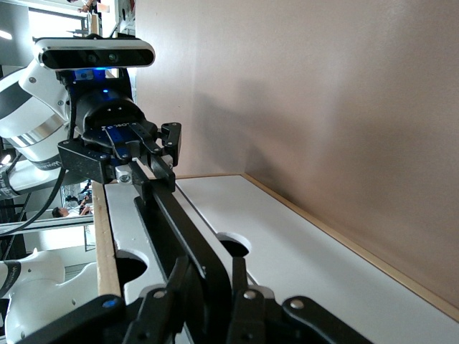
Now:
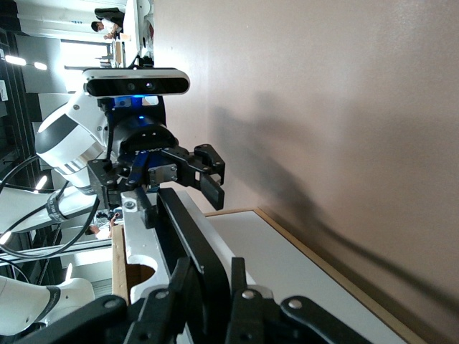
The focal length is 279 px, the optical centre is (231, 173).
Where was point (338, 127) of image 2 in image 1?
[343, 75]
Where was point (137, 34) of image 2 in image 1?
[116, 6]
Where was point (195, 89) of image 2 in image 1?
[180, 56]
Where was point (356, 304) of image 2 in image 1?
[354, 256]
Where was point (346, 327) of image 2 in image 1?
on the gripper
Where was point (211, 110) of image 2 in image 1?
[197, 76]
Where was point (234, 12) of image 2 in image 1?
out of view
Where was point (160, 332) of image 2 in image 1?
on the gripper
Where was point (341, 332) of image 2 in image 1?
on the gripper
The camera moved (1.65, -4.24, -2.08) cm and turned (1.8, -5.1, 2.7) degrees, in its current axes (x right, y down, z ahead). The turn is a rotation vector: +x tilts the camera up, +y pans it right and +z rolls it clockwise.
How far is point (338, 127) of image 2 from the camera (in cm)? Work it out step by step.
Same point in image 1: (343, 75)
Lens distortion: small
With the camera's turn undone = (343, 75) rotated by (-1.8, 5.1, -2.7) degrees = (367, 75)
Parallax in y = 75 - 127 = -52 px
Pixels from centre = 75 - 173 = -98 px
Depth = (focal length * move down - pixels from centre * move ahead) / parallax = (279 * (-4.24) - (-98) * (-2.08)) / (-52) = (-1182.96 - 203.84) / (-52) = -1386.8 / (-52) = 26.7 cm
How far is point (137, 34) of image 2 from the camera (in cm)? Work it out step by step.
Same point in image 1: (116, 6)
Lens distortion: small
With the camera's turn undone = (116, 6) rotated by (-1.8, 5.1, -2.7) degrees = (139, 28)
Parallax in y = 28 - 34 = -6 px, too small to triangulate
Depth by eye: about 223.5 cm
